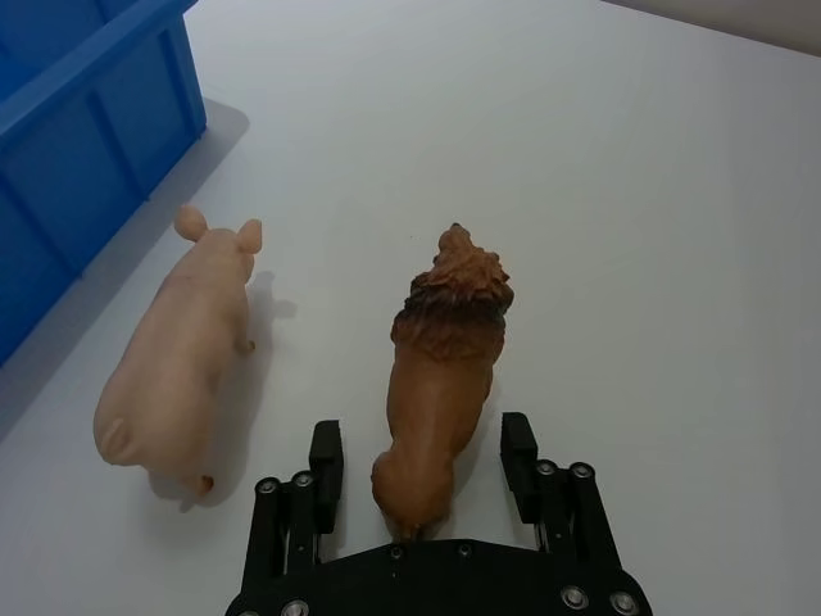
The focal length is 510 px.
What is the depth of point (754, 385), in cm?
21.5
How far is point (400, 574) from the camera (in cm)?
10.6
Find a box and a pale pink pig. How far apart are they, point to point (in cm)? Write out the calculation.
Box: at (77, 143), depth ≈ 18.1 cm
Pale pink pig: at (181, 353), depth ≈ 14.3 cm
Offset in the image plane ≈ 9.2 cm
Depth offset = 18.1 − 14.3 = 3.8 cm
Total distance = √(offset in the image plane² + depth offset²) = √(9.2² + 3.8²) = 10.0 cm
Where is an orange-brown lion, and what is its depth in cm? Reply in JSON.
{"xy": [443, 372], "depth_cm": 14.5}
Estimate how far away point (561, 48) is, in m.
0.352
